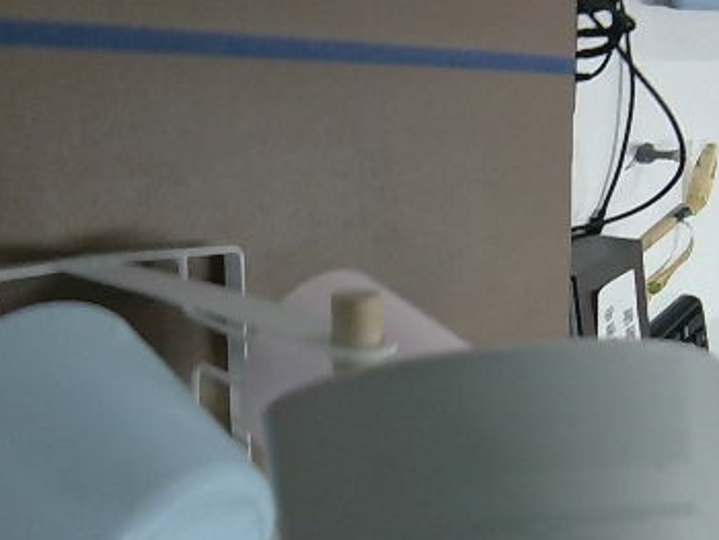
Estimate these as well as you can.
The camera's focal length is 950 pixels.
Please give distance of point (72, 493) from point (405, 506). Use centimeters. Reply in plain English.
The estimated distance from point (405, 506) to point (72, 493) is 14.9cm.
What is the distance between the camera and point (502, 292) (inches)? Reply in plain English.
Point (502, 292) sits 21.5in from the camera.
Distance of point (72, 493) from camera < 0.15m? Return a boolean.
false
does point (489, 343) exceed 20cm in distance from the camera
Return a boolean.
true
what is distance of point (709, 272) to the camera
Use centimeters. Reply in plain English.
The distance from the camera to point (709, 272) is 88.5cm.
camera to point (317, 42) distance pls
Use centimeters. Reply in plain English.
In camera coordinates, point (317, 42) has a depth of 44.4cm.
